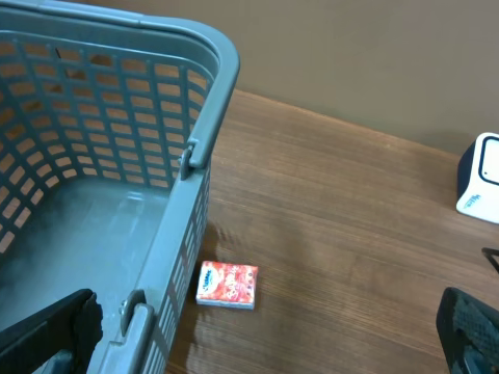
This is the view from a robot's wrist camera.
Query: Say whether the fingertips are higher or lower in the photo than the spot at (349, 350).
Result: higher
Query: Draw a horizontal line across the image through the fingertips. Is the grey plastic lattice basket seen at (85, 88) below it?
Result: no
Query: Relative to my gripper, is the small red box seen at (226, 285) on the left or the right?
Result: left
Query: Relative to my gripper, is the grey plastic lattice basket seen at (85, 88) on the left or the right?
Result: left
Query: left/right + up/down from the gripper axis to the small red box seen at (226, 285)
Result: left 5.5 cm and down 22.6 cm
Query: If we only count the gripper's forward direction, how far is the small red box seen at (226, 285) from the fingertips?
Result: around 25.8 cm
